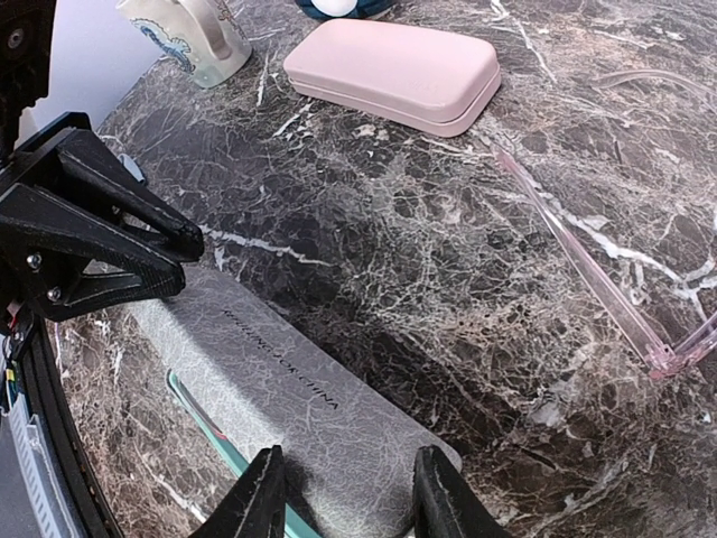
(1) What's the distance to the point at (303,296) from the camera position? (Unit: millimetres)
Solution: 214
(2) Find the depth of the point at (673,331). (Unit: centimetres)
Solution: 12.8
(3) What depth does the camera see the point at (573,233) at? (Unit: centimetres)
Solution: 16.6
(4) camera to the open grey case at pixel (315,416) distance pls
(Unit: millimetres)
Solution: 108
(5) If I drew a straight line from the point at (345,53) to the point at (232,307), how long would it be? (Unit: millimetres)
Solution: 201
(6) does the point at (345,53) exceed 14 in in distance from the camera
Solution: No
